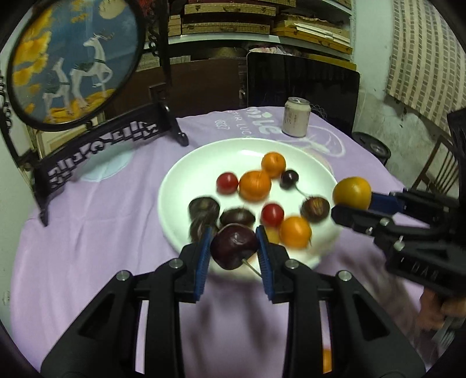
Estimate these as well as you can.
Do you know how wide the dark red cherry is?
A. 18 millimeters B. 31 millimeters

B.

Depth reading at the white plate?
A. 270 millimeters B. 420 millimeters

A.

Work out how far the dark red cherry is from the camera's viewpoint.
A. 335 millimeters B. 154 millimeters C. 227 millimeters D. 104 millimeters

D.

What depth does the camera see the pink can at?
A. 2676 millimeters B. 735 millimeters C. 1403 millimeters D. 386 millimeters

D.

